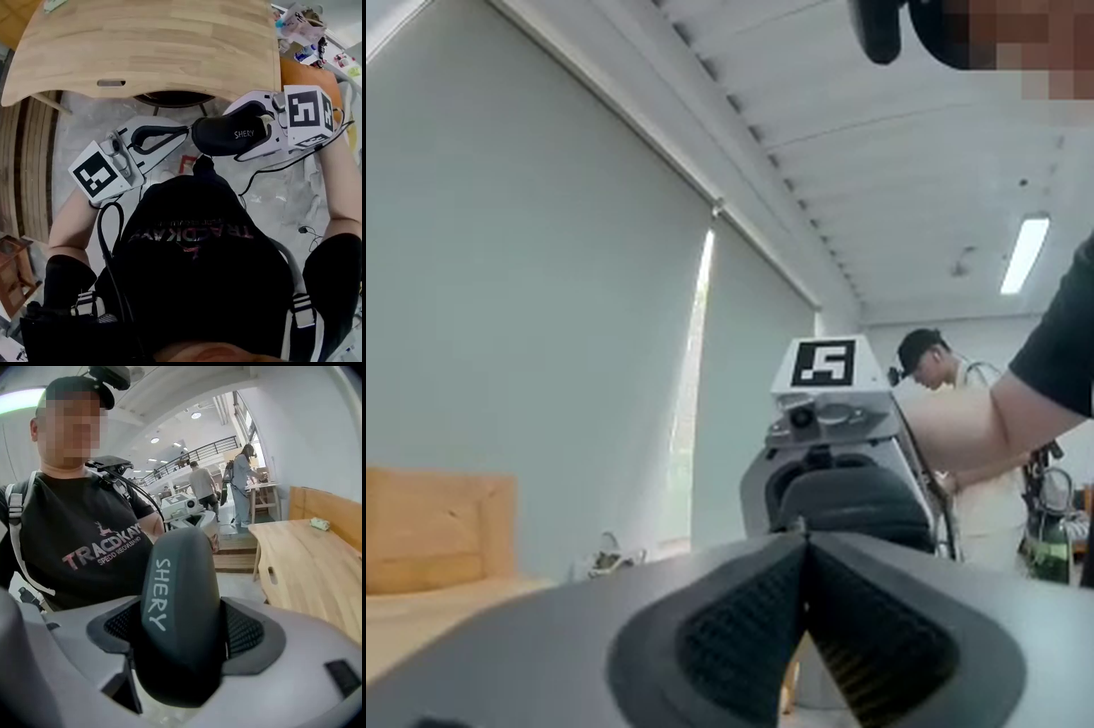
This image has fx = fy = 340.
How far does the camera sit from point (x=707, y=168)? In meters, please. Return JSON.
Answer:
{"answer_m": 1.81}
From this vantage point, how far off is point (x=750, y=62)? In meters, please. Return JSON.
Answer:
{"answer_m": 1.38}
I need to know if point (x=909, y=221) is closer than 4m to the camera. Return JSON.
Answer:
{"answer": true}
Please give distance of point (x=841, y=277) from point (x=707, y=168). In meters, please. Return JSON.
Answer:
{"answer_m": 1.92}
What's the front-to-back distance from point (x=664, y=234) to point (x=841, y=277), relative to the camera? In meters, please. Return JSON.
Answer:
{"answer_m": 1.54}
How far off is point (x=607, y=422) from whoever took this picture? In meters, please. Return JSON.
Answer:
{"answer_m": 1.41}
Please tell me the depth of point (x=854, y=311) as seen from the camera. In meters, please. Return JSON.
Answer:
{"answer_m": 3.78}
